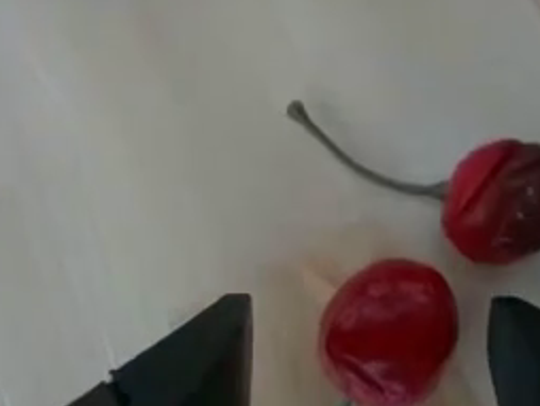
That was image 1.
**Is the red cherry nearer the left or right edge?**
right

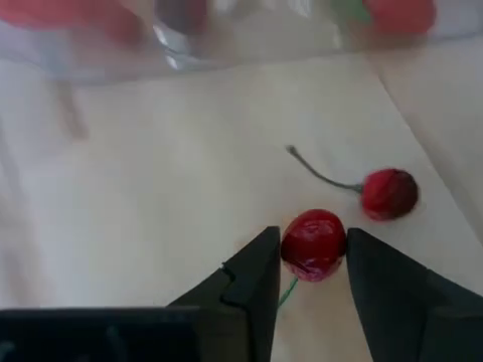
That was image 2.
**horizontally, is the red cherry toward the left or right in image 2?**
right

